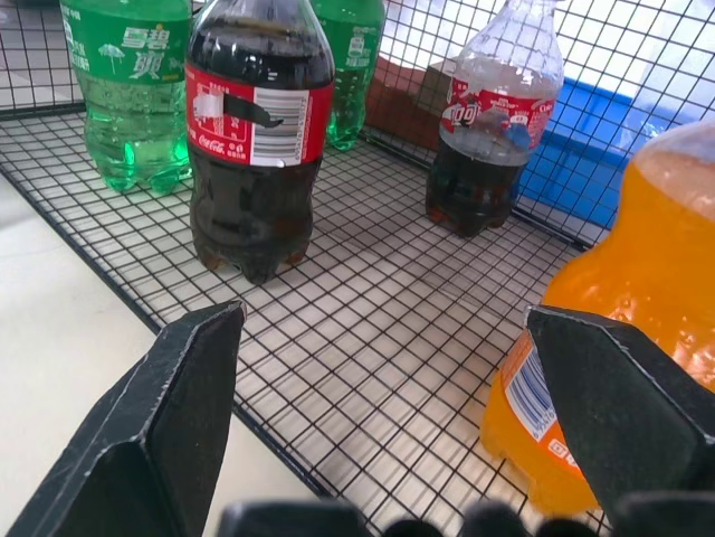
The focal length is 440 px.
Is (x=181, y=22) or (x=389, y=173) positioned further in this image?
(x=389, y=173)

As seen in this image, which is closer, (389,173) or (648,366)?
(648,366)

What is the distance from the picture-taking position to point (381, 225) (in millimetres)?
315

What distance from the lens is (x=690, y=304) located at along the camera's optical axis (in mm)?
116

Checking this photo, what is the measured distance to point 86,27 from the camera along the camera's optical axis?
21.7cm

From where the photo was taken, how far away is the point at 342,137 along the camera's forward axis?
1.256 feet

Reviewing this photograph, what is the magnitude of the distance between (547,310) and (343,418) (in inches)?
4.75

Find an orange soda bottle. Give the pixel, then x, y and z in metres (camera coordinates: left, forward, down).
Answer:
(628, 269), at (-0.082, 0.129, 0.000)

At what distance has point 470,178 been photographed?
0.940 feet

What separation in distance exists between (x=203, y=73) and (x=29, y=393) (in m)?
0.146

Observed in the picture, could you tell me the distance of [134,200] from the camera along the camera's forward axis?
283 millimetres

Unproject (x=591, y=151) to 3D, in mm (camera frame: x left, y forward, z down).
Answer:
(-177, 324, -88)

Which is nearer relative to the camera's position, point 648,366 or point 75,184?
point 648,366

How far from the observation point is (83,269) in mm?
230

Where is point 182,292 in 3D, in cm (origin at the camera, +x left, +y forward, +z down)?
(9.0, 23.0, 1.2)

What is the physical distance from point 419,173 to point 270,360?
0.796 feet

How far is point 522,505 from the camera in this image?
0.175 meters

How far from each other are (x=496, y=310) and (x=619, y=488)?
20.0 centimetres
